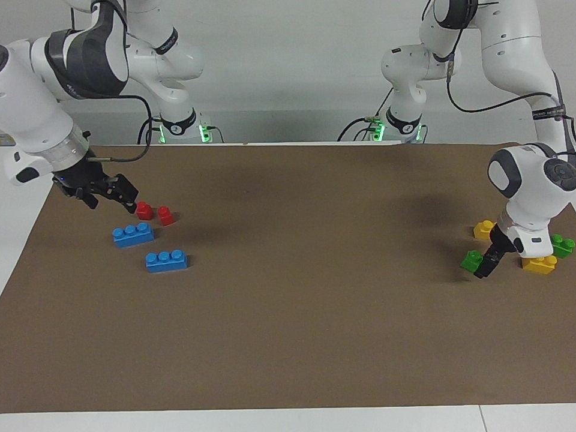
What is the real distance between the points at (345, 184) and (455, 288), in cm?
43.1
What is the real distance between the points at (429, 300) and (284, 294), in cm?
36.7
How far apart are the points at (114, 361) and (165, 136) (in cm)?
80.9
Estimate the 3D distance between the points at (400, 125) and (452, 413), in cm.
91.0
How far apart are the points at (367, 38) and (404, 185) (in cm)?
82.7
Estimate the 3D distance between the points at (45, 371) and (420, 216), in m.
1.014
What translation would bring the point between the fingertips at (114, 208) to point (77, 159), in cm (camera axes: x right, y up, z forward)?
1.9, 7.7, -16.2
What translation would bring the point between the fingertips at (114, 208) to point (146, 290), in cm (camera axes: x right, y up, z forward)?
-0.1, -20.3, 16.6
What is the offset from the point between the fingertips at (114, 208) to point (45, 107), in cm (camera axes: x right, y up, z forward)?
1.6, 14.2, -23.4
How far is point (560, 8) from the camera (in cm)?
154.0
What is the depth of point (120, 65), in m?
0.574
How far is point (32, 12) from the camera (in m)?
1.452
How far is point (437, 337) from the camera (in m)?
0.877
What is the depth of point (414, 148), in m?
1.240
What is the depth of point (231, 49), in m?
1.623
